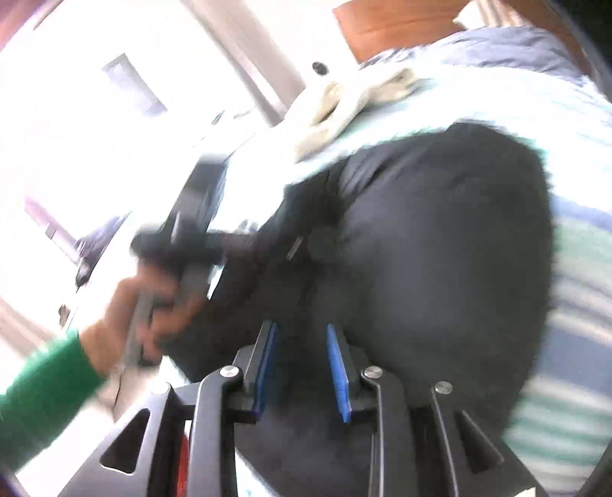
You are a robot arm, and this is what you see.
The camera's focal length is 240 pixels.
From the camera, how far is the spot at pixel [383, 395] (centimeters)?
about 6.3 cm
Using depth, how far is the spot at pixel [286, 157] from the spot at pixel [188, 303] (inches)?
about 16.6 in
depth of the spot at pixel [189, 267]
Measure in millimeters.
about 156 mm
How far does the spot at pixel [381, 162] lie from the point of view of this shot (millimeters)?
about 175 mm
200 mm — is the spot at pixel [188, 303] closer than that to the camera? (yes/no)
yes
